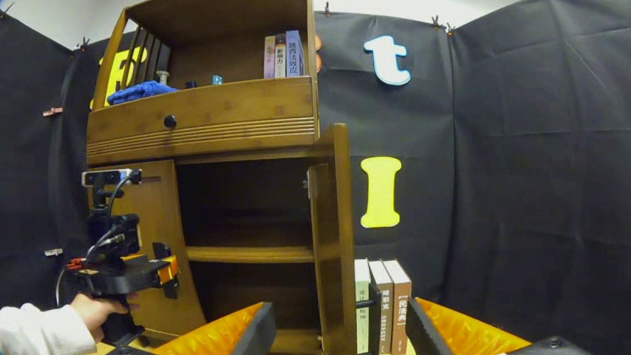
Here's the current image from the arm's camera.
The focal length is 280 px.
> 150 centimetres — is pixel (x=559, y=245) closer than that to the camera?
yes
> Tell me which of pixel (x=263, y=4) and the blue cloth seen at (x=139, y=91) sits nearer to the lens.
The blue cloth seen at (x=139, y=91) is closer.
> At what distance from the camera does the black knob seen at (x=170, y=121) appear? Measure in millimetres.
I'd say 480 millimetres.
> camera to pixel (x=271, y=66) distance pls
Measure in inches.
28.6 inches or so.
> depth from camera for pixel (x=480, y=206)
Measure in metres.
I'd say 0.972 metres.
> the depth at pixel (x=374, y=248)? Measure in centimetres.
It's roughly 109.3 centimetres from the lens.
